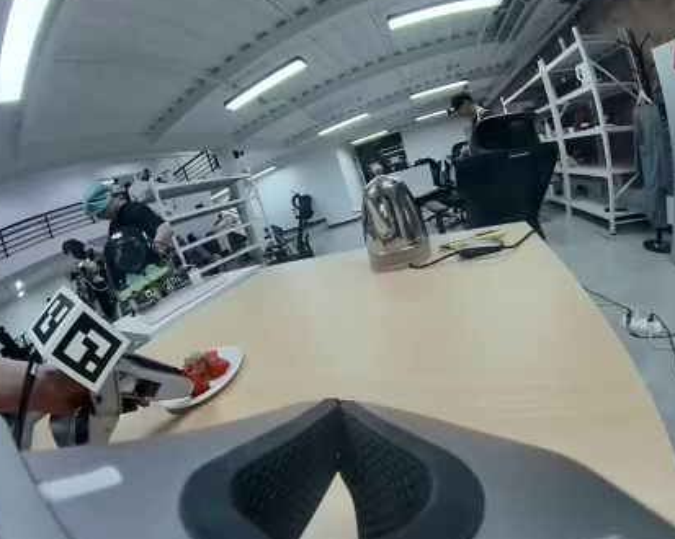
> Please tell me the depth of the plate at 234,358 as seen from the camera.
About 1.2ft.
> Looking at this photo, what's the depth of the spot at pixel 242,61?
About 7.2ft.
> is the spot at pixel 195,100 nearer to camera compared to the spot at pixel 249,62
Nope.
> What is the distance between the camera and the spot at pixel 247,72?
About 8.0ft.
